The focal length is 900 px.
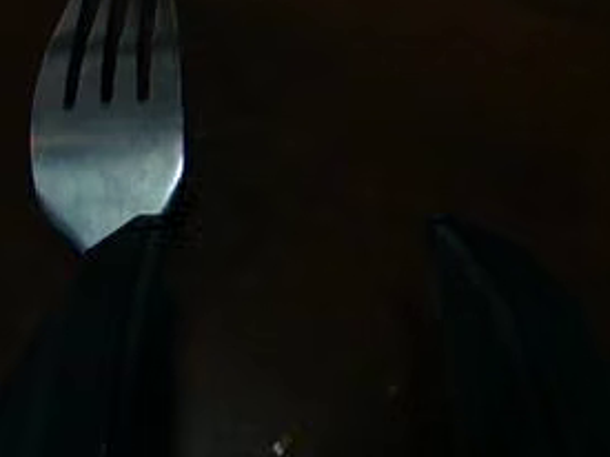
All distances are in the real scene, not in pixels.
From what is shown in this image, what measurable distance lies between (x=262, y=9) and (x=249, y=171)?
32 mm

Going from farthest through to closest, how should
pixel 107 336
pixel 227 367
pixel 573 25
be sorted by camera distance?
pixel 573 25 → pixel 227 367 → pixel 107 336

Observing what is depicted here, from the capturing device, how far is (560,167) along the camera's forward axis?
0.147m

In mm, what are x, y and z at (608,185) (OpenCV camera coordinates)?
(47, -7, 147)

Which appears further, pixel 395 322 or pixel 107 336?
pixel 395 322

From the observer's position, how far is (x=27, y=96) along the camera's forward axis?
0.138 meters

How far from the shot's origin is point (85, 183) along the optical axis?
12.4cm

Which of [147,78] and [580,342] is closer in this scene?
[580,342]

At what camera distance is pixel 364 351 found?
118 millimetres

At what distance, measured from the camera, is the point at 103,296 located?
8.5 cm

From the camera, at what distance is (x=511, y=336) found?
0.084m

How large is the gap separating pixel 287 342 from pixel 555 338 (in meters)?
0.051

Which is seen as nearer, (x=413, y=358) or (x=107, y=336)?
(x=107, y=336)

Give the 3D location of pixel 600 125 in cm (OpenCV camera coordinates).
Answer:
(4.7, -1.7, 15.1)

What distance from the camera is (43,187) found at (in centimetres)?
12.3

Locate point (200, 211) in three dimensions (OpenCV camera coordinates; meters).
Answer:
(-0.016, -0.003, 0.133)

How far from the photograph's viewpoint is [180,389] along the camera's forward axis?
11.4cm

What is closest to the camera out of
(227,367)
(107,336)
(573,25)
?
(107,336)

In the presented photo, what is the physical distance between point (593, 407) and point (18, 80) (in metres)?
0.100

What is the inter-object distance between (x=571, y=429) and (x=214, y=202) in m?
0.071

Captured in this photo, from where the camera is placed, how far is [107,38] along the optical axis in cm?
13.8

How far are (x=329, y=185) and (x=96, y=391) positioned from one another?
71 mm
